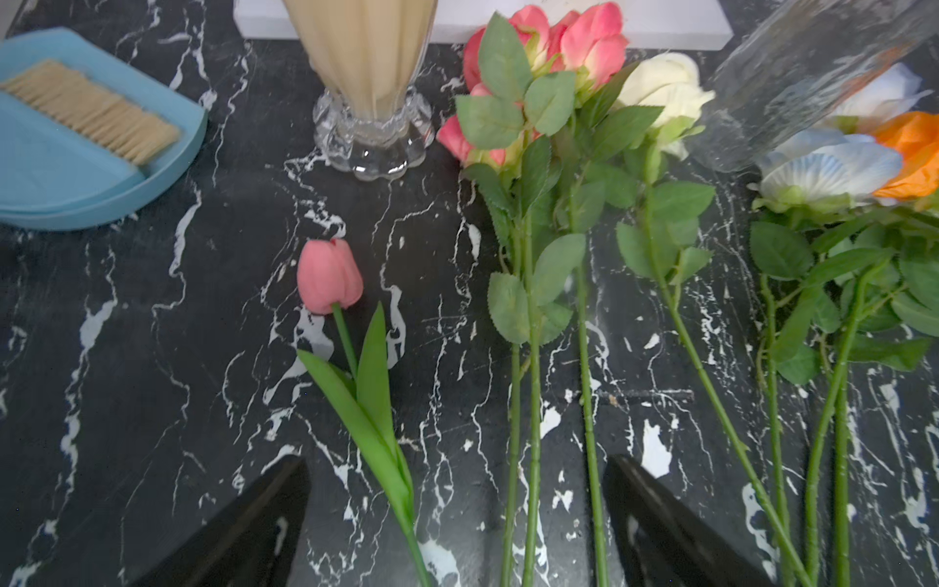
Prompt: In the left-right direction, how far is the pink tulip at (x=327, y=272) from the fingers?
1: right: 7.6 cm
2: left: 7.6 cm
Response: 2

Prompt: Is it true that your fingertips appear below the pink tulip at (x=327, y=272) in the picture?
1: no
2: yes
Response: 2

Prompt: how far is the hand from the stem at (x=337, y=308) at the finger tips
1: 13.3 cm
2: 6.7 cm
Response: 1

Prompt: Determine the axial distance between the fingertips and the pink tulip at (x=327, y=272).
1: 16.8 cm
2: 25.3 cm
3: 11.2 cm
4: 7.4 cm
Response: 3

